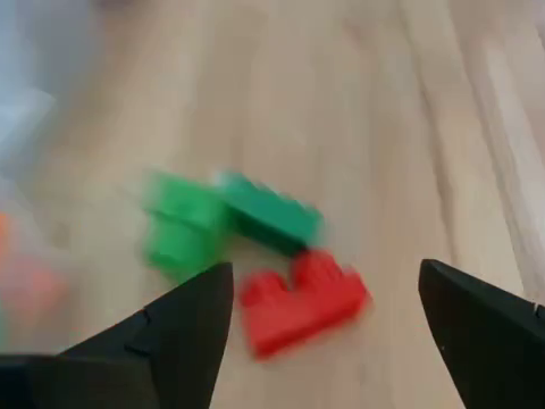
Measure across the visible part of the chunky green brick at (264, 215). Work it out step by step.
Actual size ≈ 3.1 cm
Edge pixels: (254, 239), (275, 192)
Apparent size = sqrt((275 - 254)^2 + (239 - 192)^2) = 51 px
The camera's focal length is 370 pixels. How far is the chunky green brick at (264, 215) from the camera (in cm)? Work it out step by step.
Distance from the camera = focal length * actual size / apparent size = 370 * 3.1 / 51 = 22.5 cm
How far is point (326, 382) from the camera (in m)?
0.20
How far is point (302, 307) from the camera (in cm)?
18.5
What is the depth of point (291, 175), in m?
0.26
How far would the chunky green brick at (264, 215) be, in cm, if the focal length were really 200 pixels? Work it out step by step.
Distance from the camera = focal length * actual size / apparent size = 200 * 3.1 / 51 = 12.2 cm
